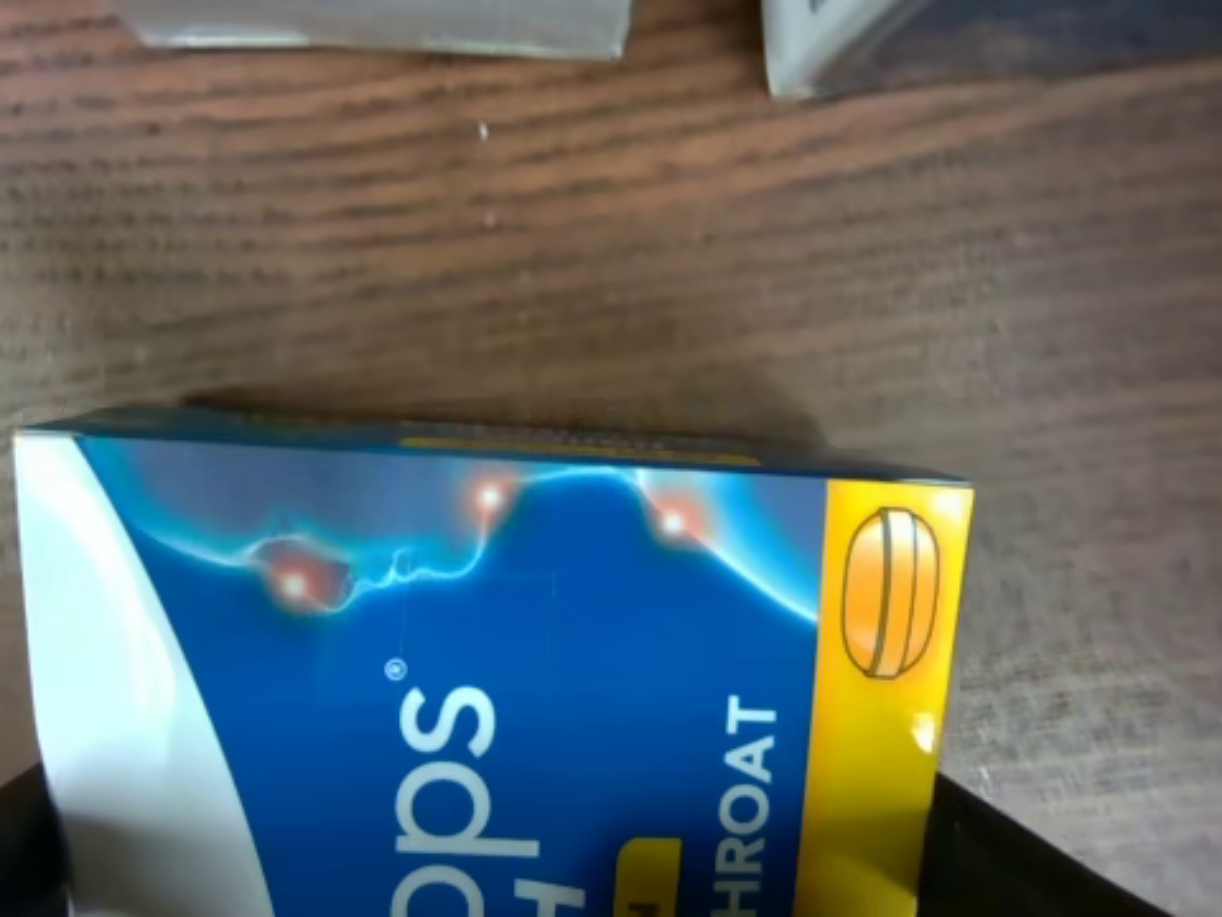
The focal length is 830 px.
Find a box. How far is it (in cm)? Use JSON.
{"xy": [469, 671], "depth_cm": 6.5}
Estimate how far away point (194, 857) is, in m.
0.068
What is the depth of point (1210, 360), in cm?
9.4
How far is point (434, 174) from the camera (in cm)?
9.3
